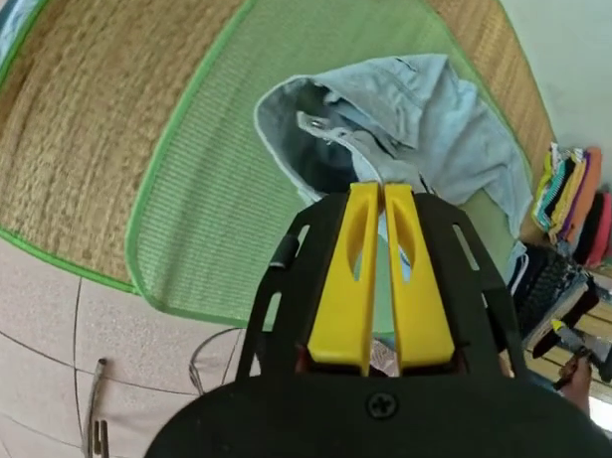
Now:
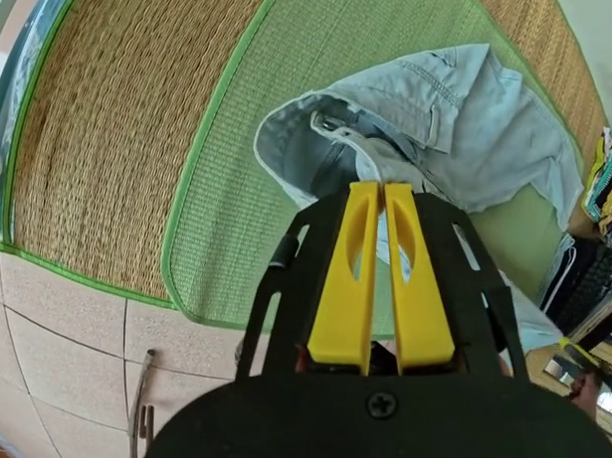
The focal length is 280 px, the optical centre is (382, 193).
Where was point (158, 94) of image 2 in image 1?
[143, 67]
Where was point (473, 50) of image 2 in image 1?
[433, 59]
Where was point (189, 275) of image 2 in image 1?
[154, 256]
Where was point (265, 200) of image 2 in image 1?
[236, 182]
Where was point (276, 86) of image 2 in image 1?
[255, 74]
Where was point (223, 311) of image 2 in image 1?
[187, 298]
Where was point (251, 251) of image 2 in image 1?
[219, 235]
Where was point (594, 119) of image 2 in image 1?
[542, 134]
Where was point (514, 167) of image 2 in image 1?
[468, 172]
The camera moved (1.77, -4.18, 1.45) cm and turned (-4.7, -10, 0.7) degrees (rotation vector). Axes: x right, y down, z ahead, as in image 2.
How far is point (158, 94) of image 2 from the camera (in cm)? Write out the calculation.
Match in image 1: (143, 67)
Lens distortion: too large to triangulate
Depth by eye ≈ 20.6 cm
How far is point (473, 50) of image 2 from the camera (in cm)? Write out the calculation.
Match in image 1: (433, 59)
Lens distortion: too large to triangulate
Depth by eye ≈ 36.8 cm
